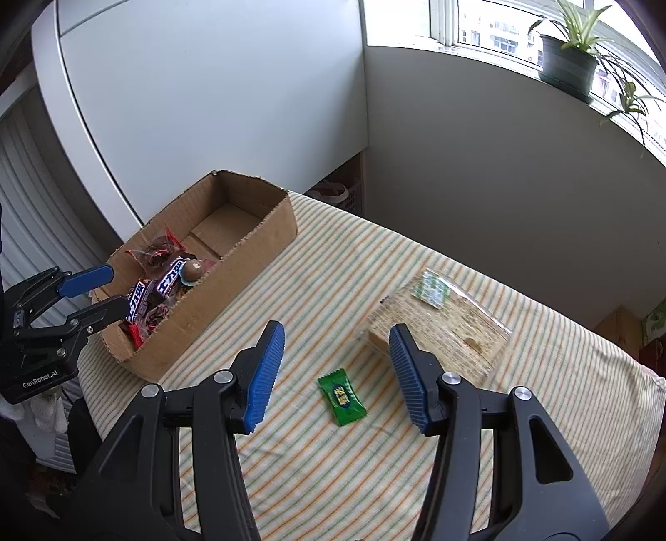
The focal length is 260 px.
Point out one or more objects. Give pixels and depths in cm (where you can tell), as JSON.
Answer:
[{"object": "wrapped cracker block", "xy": [441, 329], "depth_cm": 18.5}, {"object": "green candy", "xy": [342, 395], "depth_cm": 19.1}, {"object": "striped cloth", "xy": [416, 479]}, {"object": "cardboard box", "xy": [215, 294], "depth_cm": 22.9}]

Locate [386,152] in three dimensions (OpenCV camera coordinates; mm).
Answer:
(151, -319, 687)

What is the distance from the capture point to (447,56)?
384 mm

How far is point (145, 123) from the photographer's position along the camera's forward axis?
0.238 metres

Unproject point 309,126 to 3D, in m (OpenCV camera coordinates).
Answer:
(-0.056, -0.295, 0.498)

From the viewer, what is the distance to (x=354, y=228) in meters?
0.308

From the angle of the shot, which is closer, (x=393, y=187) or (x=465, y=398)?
(x=465, y=398)

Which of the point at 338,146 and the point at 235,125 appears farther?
the point at 338,146

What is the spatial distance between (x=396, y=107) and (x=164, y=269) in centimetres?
62.7

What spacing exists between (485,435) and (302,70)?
61.4 cm

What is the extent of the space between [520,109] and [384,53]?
346mm

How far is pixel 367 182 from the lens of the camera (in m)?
0.817

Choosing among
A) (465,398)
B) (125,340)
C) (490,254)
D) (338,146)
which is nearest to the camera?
(465,398)

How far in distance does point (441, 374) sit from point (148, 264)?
352 millimetres

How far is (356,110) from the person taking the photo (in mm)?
591

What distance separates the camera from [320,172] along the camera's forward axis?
23.74 inches

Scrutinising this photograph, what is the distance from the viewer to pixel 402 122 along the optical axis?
0.585 metres

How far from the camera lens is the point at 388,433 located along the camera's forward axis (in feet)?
0.554
